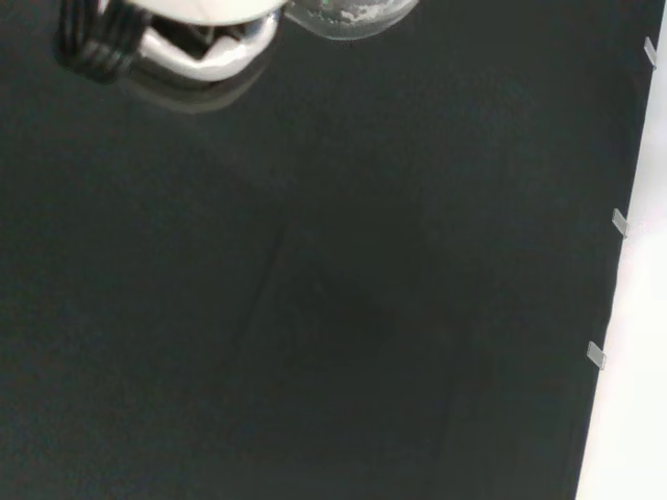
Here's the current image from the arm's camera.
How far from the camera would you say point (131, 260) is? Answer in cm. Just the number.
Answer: 32.3
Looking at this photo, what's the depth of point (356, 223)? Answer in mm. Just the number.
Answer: 445
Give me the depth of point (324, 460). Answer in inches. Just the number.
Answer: 16.6
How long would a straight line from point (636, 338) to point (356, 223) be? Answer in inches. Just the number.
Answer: 18.0
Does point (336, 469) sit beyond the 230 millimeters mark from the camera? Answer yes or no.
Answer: yes
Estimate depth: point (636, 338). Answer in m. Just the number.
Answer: 0.737
